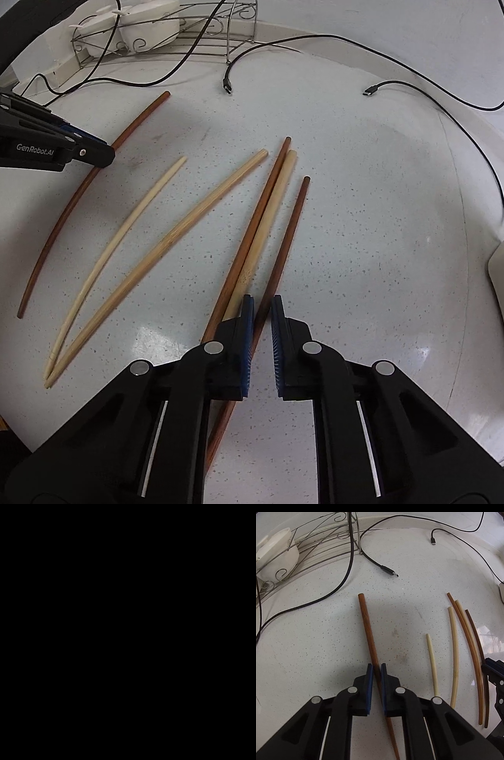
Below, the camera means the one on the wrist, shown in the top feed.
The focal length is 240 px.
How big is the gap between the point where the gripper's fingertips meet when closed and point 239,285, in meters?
0.02

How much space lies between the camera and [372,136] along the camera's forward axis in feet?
0.60

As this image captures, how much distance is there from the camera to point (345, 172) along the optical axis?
0.17 meters

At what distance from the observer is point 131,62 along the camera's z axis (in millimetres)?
233

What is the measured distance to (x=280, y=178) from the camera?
0.16 meters

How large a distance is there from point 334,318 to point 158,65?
348mm

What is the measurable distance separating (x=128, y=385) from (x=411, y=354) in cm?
15.8

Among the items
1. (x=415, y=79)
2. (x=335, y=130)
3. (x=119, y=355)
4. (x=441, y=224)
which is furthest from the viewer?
(x=415, y=79)

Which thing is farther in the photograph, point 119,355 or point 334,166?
point 334,166

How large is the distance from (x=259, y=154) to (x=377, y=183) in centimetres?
9.5

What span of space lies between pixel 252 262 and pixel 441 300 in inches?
5.64

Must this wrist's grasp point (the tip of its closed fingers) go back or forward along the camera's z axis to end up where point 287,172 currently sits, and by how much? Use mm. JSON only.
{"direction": "forward", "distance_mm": 32}

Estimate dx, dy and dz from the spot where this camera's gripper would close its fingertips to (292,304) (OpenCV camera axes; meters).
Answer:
(0.017, -0.003, 0.002)

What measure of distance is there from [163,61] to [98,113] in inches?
4.78

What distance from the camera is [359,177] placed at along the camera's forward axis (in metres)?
0.17

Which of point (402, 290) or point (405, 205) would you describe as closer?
point (402, 290)

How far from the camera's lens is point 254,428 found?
10.6 centimetres

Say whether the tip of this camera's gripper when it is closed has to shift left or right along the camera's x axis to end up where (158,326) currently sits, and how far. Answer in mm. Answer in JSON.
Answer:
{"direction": "left", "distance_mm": 59}

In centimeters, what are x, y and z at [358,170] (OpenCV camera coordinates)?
(8.4, -6.5, 16.7)

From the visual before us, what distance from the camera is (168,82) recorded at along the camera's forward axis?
8.09 inches

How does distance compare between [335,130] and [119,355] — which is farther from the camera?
[335,130]

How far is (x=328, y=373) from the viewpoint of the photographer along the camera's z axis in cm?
6.4

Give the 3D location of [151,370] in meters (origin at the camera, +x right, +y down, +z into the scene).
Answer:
(-0.033, 0.039, 0.066)

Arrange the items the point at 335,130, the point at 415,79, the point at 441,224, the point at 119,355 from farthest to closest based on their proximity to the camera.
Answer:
the point at 415,79 > the point at 335,130 > the point at 441,224 > the point at 119,355

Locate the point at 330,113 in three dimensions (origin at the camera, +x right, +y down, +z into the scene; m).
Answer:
(0.074, -0.132, 0.191)

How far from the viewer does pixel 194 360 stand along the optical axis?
7.1cm

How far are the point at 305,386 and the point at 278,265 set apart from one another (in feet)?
0.26
